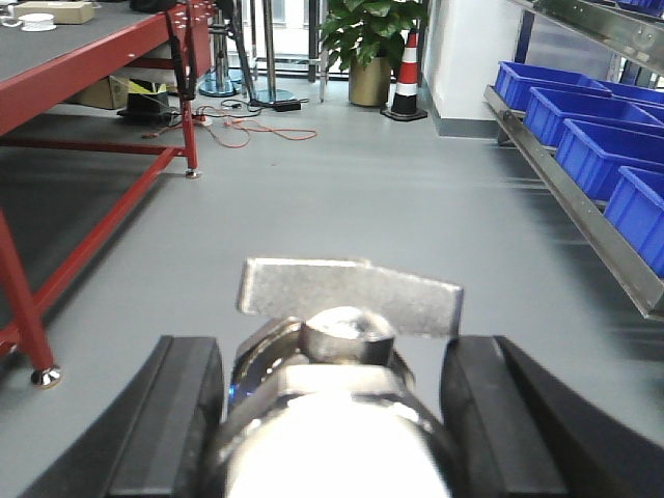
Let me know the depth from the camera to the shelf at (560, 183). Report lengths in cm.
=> 184.8 cm
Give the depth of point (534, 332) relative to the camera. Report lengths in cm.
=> 167.9 cm
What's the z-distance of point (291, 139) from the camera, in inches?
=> 120.8 in
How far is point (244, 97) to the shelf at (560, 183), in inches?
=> 95.2 in
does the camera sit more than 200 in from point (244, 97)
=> no
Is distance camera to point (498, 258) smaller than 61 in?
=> no
